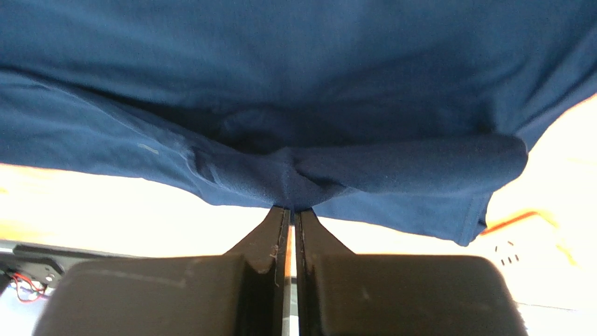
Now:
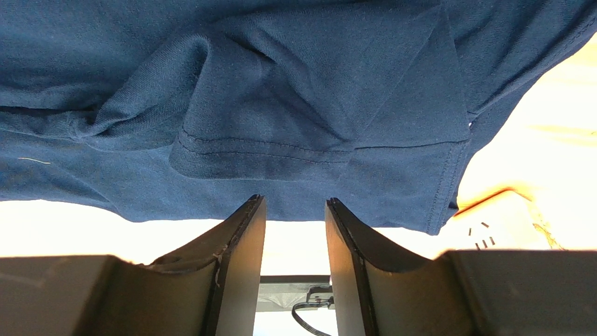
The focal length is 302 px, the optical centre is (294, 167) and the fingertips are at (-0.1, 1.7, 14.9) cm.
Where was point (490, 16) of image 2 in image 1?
[523, 63]
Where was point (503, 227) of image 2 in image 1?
[527, 246]
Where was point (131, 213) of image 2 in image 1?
[211, 199]
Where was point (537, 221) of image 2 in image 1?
[560, 244]
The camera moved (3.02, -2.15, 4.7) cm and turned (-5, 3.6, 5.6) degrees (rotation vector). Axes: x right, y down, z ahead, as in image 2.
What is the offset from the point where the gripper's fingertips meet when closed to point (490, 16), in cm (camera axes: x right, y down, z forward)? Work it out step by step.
Match in image 1: (523, 63)
Lens distortion: small
Corrected for the turn = (523, 63) rotated by (5, -3.6, -5.6) degrees = (490, 17)
Shift in y = 17 - 16 = 1 px, too small to triangulate
Depth by eye ≈ 13.3 cm
Right of the camera ≈ 8.7 cm
Down from the camera ≈ -6.8 cm
From the fingertips = (right, down, depth) - fingertips = (8.7, -6.8, 13.3) - (-0.1, 1.7, 14.9) = (8.8, -8.5, -1.6) cm
Would the fingertips close on that exact spot? no
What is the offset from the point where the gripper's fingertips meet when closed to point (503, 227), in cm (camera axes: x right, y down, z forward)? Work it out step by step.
Match in image 1: (527, 246)
Lens distortion: small
Corrected for the turn = (527, 246) rotated by (5, -3.6, -5.6) degrees = (500, 195)
Shift in y = 195 - 227 = -32 px
Pixels from centre = 195 - 167 = 28 px
Depth = (focal length * move down - pixels from centre * move ahead) / shift = (302 * (-2.15) - 28 * 4.7) / (-32) = (-649.3 - 131.6) / (-32) = -780.9 / (-32) = 24.4 cm
Right of the camera ≈ 17.1 cm
Down from the camera ≈ 4.9 cm
From the fingertips = (right, down, depth) - fingertips = (17.1, 4.9, 24.4) - (-0.1, 1.7, 14.9) = (17.2, 3.2, 9.5) cm
Would the fingertips close on that exact spot? no
